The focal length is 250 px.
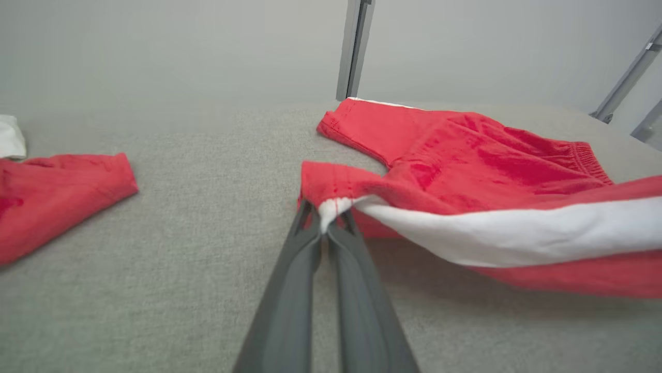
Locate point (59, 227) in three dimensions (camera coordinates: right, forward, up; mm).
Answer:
(-180, 161, -30)

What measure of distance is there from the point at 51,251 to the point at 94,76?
56.9cm

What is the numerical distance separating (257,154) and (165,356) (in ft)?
0.565

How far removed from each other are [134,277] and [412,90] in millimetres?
750

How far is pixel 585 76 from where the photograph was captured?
812 mm

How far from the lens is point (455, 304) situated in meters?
0.157

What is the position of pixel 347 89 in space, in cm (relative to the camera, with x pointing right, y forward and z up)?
(5.0, 68.3, 25.1)

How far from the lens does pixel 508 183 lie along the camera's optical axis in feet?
0.752

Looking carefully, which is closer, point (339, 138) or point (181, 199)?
point (181, 199)

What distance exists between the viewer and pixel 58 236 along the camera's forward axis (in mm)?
165

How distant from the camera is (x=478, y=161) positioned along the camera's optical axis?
0.254m

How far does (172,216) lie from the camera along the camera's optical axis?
185 millimetres

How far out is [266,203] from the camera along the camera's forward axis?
0.201m

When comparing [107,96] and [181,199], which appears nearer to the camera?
[181,199]

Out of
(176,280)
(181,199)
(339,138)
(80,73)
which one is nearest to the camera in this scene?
(176,280)

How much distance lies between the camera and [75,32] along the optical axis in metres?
0.469

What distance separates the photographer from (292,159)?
247 millimetres

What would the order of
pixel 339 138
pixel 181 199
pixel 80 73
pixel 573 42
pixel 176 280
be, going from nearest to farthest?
pixel 176 280 → pixel 181 199 → pixel 339 138 → pixel 80 73 → pixel 573 42

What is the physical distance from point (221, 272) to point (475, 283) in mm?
167

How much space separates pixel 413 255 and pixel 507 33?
793 mm

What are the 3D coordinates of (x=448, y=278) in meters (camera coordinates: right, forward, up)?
(0.080, 0.169, -0.065)

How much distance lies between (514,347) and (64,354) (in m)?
0.246

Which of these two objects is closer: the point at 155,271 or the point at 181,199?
the point at 155,271
